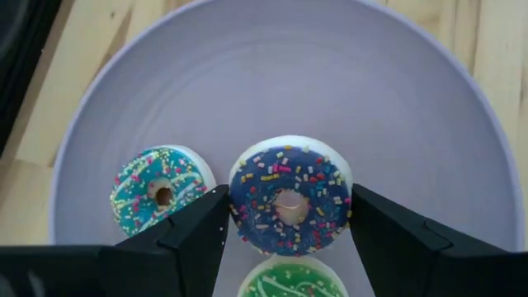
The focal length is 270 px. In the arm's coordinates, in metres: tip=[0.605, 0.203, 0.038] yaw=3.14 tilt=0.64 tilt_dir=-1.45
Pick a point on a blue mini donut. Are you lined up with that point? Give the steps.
Blue mini donut: at (289, 195)
Where the gripper would land if lowered straight down: (290, 198)
Gap right in the picture ≈ 0.000 m
Gap up in the picture ≈ -0.001 m
Picture right, in the arm's axes = (cos(yaw), sin(yaw)) = (cos(3.14), sin(3.14)) = (-1.000, 0.002)
Picture up, in the arm's axes = (-sin(yaw), cos(yaw)) = (-0.002, -1.000)
Move = gap right × picture right + gap up × picture up = 0.000 × (-1.000, 0.002) + (-0.001) × (-0.002, -1.000) = (0.000, 0.001) m
Target = tip + move = (0.605, 0.203) + (0.000, 0.001) = (0.605, 0.204) m
Length of the move = √(0.000² + 0.001²) = 0.001 m
Lined up (within 0.02 m)? 0.001 < 0.02, so yes
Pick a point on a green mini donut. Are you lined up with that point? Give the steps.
Green mini donut: at (289, 283)
Where the gripper would land if lowered straight down: (290, 198)
Gap right in the picture ≈ -0.001 m
Gap up in the picture ≈ -0.030 m
Picture right, in the arm's axes = (cos(yaw), sin(yaw)) = (cos(3.14), sin(3.14)) = (-1.000, 0.002)
Picture up, in the arm's axes = (-sin(yaw), cos(yaw)) = (-0.002, -1.000)
Move = gap right × picture right + gap up × picture up = -0.001 × (-1.000, 0.002) + (-0.030) × (-0.002, -1.000) = (0.001, 0.030) m
Target = tip + move = (0.605, 0.203) + (0.001, 0.030) = (0.606, 0.233) m
Length of the move = √(0.001² + 0.030²) = 0.030 m
Lined up (within 0.02 m)? 0.030 ≥ 0.02, so no
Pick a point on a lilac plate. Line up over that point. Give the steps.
Lilac plate: at (412, 107)
Where the gripper would land if lowered straight down: (290, 198)
Gap right in the picture ≈ 0.049 m
Gap up in the picture ≈ 0.033 m
Picture right, in the arm's axes = (cos(yaw), sin(yaw)) = (cos(3.14), sin(3.14)) = (-1.000, 0.002)
Picture up, in the arm's axes = (-sin(yaw), cos(yaw)) = (-0.002, -1.000)
Move = gap right × picture right + gap up × picture up = 0.049 × (-1.000, 0.002) + 0.033 × (-0.002, -1.000) = (-0.049, -0.033) m
Target = tip + move = (0.605, 0.203) + (-0.049, -0.033) = (0.556, 0.170) m
Length of the move = √((-0.049)² + (-0.033)²) = 0.059 m
Already lined up (within 0.02 m)? 0.059 ≥ 0.02, so no
